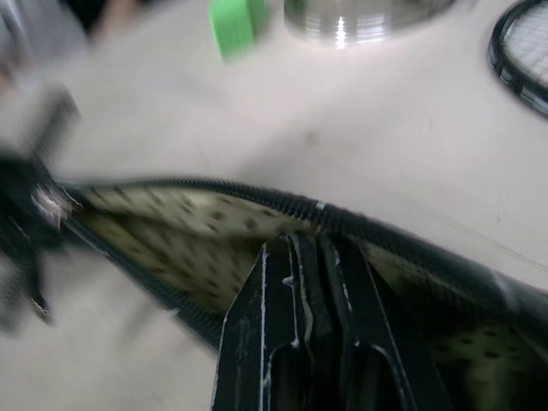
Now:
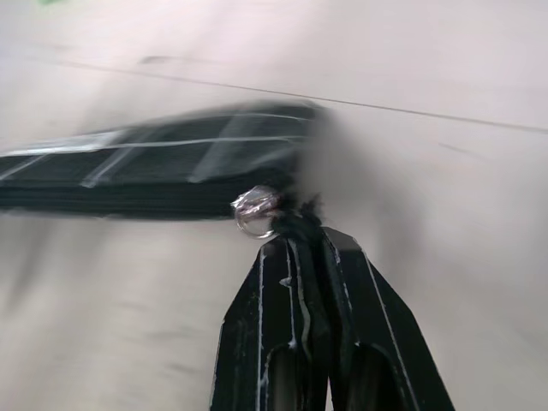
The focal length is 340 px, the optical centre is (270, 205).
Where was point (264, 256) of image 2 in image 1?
on the gripper
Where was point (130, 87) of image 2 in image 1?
[277, 154]
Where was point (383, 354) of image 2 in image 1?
on the gripper
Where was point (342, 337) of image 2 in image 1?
on the gripper
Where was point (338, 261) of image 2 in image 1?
on the gripper
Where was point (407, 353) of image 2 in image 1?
on the gripper
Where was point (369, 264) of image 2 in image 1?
on the gripper
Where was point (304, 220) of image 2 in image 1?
on the gripper
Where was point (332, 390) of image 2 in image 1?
on the gripper
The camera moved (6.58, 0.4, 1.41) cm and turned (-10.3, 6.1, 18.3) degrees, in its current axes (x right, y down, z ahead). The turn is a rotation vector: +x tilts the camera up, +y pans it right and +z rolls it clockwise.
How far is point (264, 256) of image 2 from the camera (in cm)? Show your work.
Match in image 1: it moves with the camera, so can't triangulate
Depth by eye ≈ 7.6 cm
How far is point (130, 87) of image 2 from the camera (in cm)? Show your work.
Match in image 1: (277, 154)
Lens distortion: small
With the camera's turn undone = (277, 154) rotated by (10.3, -6.1, -18.3) degrees = (213, 96)
Parallax in x = 213 − 130 = 83 px
Pixels from centre = 213 − 270 = -57 px
Depth = (focal length × move right − pixels from centre × move ahead) / parallax = (340 × 6.58 − (-57) × 1.41) / 83 = (2237.2 − (-80.37)) / 83 = 2317.57 / 83 = 27.9 cm
